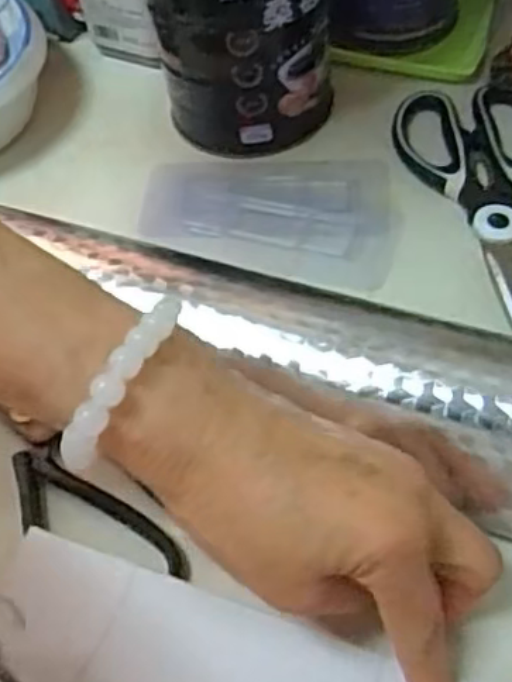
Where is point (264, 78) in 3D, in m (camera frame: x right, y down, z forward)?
(0.005, -0.143, 0.444)

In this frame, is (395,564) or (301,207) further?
(301,207)

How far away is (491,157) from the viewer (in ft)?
1.481

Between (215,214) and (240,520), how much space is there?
23.1 cm

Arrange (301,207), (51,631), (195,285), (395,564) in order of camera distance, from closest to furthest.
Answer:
(395,564)
(51,631)
(195,285)
(301,207)

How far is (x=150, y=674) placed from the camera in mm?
309

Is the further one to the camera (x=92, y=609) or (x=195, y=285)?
(x=195, y=285)

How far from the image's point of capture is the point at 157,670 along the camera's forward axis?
30.9 centimetres

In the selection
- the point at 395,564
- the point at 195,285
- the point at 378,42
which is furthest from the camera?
the point at 378,42

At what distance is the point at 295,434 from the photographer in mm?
277

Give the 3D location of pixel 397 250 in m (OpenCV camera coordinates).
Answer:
(0.074, -0.047, 0.426)

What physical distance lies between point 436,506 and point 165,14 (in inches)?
11.32

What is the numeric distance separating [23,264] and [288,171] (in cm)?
24.5

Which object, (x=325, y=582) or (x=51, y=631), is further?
(x=51, y=631)

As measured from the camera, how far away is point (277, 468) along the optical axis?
0.887 ft

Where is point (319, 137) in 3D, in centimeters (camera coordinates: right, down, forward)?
(3.8, -12.2, 48.9)

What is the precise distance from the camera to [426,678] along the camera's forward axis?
0.945ft

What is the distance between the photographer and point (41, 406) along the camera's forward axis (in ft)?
0.867

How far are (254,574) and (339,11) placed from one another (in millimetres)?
367

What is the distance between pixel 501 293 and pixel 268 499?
0.200 m

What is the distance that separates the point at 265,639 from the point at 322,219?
8.72 inches

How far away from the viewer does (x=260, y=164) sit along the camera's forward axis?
0.480 metres

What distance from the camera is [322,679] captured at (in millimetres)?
309
